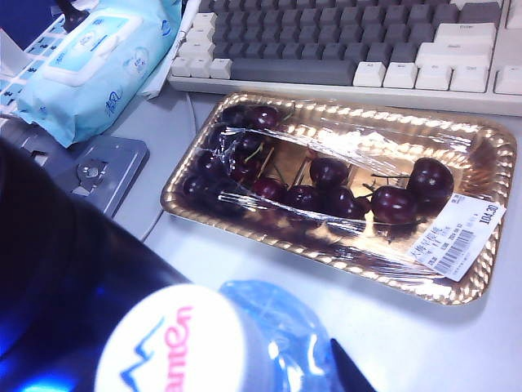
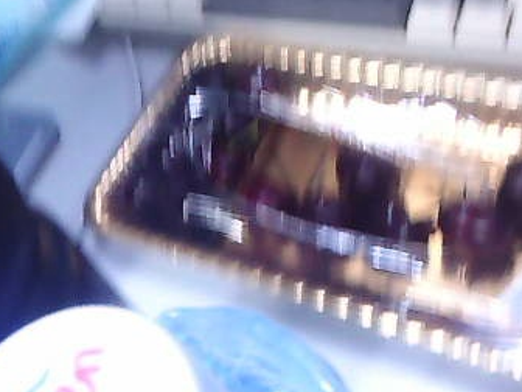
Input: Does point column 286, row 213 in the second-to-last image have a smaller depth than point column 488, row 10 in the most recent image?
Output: Yes.
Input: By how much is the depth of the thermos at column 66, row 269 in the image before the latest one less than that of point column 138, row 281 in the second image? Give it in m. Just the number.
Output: 0.245
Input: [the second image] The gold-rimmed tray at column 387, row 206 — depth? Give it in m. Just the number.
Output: 0.308
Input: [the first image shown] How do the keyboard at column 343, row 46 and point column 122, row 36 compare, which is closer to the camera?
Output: keyboard at column 343, row 46
